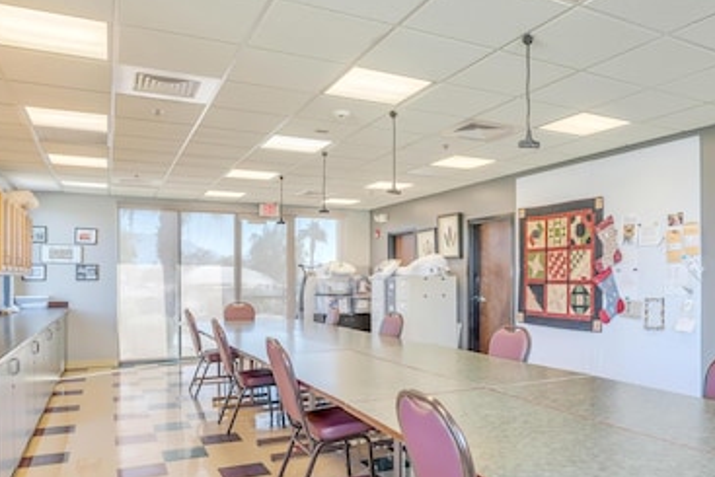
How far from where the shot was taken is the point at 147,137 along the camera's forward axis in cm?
533

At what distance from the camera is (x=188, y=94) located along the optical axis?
412cm

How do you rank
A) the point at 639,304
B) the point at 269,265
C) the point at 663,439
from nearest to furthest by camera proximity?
1. the point at 663,439
2. the point at 639,304
3. the point at 269,265

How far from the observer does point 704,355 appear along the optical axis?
14.1 ft

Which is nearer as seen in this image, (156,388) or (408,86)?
(408,86)

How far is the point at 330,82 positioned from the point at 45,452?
3.30 meters

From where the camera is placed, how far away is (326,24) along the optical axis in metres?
2.96

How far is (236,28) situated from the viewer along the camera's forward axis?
10.0 ft

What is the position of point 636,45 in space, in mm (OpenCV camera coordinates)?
(1511, -1038, 2992)

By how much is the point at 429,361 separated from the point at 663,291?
2.46m

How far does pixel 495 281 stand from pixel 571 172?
189cm

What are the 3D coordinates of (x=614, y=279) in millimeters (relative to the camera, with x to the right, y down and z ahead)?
(2480, 392, 5200)

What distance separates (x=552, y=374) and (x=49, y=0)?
304cm

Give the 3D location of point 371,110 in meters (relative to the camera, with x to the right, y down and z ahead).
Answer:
(0.13, -0.93, 4.33)

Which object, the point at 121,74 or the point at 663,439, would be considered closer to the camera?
the point at 663,439

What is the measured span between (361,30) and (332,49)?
0.31 m

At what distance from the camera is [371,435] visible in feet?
11.0

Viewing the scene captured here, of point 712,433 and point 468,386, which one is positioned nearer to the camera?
point 712,433

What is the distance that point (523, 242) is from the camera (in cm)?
648

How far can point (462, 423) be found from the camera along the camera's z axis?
2067 millimetres

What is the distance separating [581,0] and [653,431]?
1896mm

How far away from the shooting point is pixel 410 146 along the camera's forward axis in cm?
543

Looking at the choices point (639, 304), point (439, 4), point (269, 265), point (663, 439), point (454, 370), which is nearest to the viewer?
point (663, 439)
